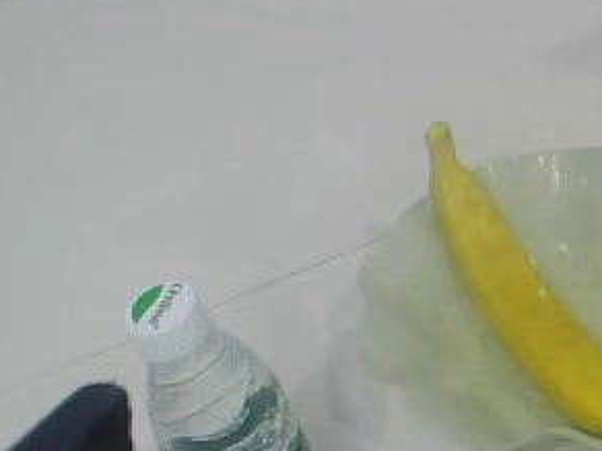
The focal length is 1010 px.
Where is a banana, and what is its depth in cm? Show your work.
Location: (547, 342)
Opposite edges: (483, 312), (539, 274)
Span in the image = √((539 − 483)² + (312 − 274)²) = 68 px
Actual span ≈ 3.8 cm
Distance from the camera = focal length × actual span / span in the image = 1010 × 3.8 / 68 = 56.4 cm
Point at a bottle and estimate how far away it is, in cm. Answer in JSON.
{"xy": [236, 447], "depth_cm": 43.0}
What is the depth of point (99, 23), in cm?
100.8
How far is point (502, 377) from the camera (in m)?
0.554
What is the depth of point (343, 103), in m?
0.801
